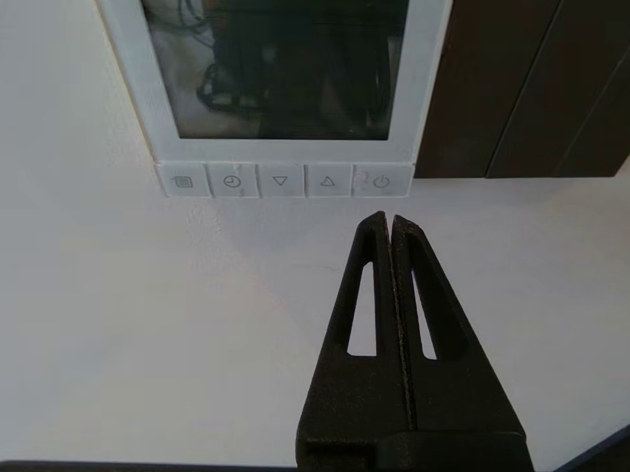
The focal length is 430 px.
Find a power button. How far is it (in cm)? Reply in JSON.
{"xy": [382, 181], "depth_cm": 14.6}
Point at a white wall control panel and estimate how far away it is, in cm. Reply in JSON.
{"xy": [419, 78], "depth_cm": 11.8}
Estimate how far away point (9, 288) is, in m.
0.184
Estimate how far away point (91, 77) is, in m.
0.126
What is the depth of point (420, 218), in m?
0.181
